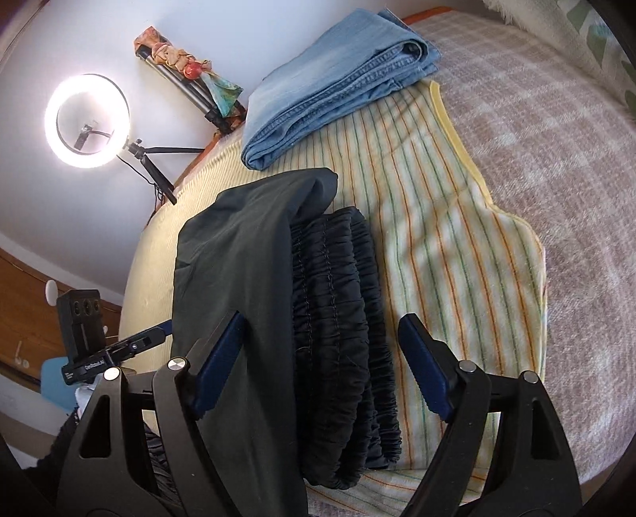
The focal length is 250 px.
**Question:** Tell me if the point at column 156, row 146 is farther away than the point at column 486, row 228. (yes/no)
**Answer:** yes

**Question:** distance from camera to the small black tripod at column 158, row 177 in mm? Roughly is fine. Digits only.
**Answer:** 477

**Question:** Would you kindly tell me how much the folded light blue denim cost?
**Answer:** I can't tell from a photo.

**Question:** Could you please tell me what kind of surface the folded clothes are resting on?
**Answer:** They are resting on what looks like a bed or similar soft surface covered with fabric.

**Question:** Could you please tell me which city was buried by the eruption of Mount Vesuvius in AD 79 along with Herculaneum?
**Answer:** Pompeii was buried along with Herculaneum in that eruption.

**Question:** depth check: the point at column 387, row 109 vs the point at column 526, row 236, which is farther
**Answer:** point at column 387, row 109

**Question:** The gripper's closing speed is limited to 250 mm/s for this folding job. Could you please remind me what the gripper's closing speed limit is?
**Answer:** The gripper's closing speed limit is 250 mm/s.

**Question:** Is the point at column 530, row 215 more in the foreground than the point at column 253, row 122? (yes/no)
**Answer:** yes

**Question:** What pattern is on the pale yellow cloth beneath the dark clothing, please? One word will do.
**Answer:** Striped

